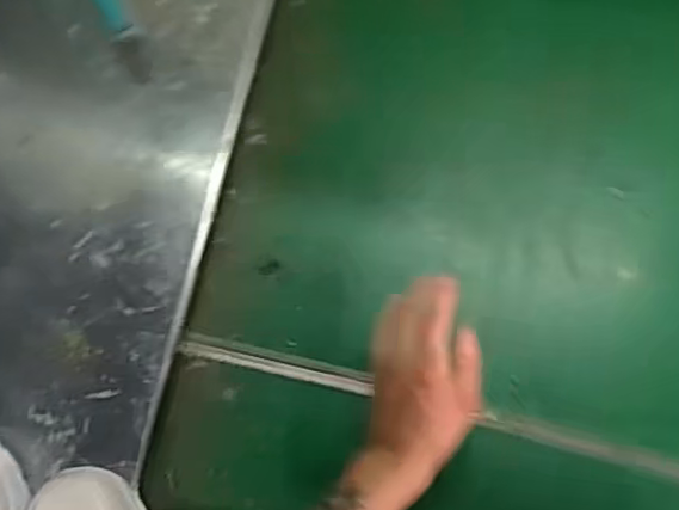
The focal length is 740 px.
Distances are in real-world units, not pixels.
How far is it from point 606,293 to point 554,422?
129mm

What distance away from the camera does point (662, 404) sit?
24.76 inches

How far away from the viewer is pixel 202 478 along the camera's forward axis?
64.2 cm

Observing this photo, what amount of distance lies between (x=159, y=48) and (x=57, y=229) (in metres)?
0.18

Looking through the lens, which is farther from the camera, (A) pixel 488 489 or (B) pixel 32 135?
(B) pixel 32 135

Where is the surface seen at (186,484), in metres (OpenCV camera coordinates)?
(-0.127, 0.196, 0.642)

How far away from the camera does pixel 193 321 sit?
66.4 centimetres

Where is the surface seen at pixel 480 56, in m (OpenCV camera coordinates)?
(0.136, -0.185, 0.715)

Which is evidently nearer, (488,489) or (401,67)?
(488,489)

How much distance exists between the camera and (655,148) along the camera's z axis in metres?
0.66

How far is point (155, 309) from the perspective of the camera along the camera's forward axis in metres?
0.65

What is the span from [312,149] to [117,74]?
0.543 ft

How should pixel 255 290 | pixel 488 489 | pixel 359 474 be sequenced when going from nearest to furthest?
pixel 359 474 < pixel 488 489 < pixel 255 290

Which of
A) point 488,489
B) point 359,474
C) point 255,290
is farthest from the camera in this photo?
point 255,290

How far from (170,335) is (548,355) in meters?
0.33

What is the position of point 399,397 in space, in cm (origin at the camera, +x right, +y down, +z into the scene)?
(4.3, 10.1, 52.0)

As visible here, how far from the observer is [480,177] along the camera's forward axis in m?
0.69

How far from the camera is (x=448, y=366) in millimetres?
532

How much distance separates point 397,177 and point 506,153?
104mm

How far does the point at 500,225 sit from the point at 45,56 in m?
0.40

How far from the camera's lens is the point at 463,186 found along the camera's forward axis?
0.69 meters

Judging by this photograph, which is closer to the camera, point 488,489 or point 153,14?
point 488,489

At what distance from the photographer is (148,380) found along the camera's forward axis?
62.5 cm
